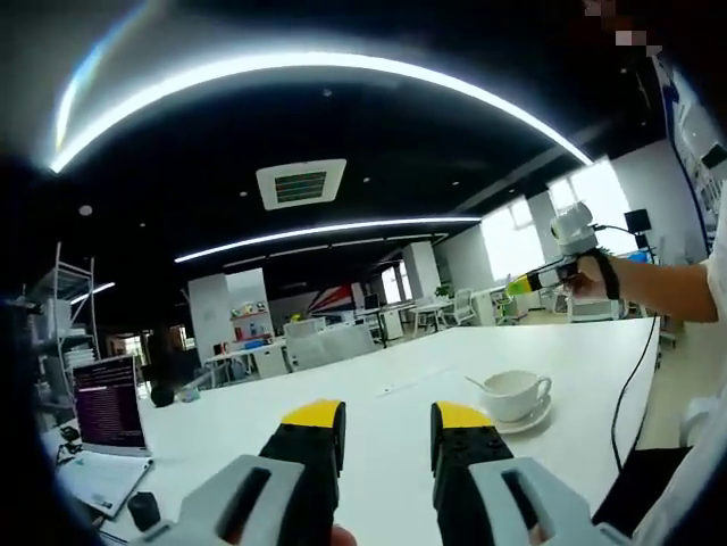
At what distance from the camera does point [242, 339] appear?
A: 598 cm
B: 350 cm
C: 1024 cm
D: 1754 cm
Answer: B: 350 cm
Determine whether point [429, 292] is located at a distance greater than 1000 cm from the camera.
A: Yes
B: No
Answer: B: No
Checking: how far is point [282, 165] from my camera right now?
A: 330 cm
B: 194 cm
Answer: B: 194 cm
